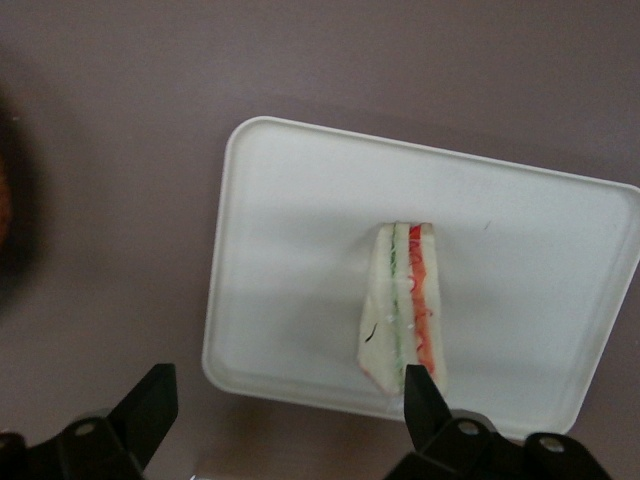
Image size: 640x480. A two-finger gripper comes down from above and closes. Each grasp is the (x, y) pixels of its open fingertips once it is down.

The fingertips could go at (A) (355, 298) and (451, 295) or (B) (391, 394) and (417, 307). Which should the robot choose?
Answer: A

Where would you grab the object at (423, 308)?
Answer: [[358, 315], [451, 316]]

